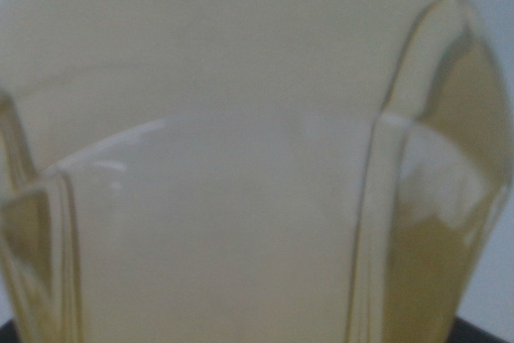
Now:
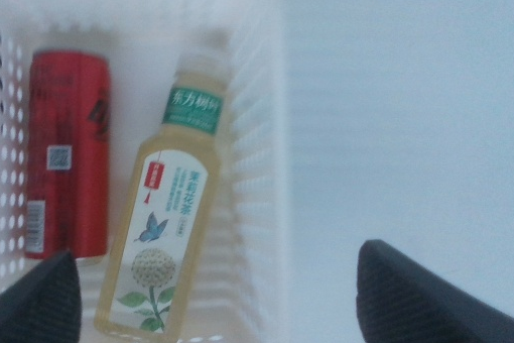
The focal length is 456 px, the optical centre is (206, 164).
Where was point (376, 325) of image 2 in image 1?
on the gripper
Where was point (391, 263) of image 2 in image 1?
on the gripper
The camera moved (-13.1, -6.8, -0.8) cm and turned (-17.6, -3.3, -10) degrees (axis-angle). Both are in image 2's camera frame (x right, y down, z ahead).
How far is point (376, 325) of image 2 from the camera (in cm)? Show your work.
Match in image 1: it moves with the camera, so can't triangulate
Depth ≈ 10.9 cm
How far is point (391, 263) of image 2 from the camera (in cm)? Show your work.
Match in image 1: it moves with the camera, so can't triangulate
Depth ≈ 10.2 cm
